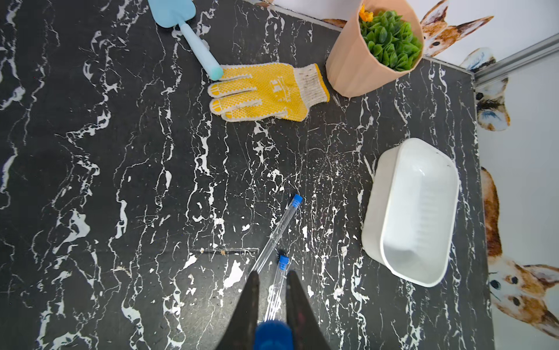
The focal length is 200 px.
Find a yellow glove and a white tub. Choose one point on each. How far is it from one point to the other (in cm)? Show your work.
Yellow glove: pixel (265, 91), depth ≈ 36.3 cm
White tub: pixel (373, 208), depth ≈ 38.3 cm
Offset across the image ≈ 29.6 cm
Depth offset = 38.3 - 36.3 = 2.0 cm
Straight-line distance = √(offset across the image² + depth offset²) = √(29.6² + 2.0²) = 29.7 cm
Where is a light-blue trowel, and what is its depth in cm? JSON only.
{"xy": [194, 39], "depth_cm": 32.9}
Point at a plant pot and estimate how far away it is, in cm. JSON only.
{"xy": [353, 66], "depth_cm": 33.3}
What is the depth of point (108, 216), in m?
0.288
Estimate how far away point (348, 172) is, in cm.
40.9
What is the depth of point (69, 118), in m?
0.287
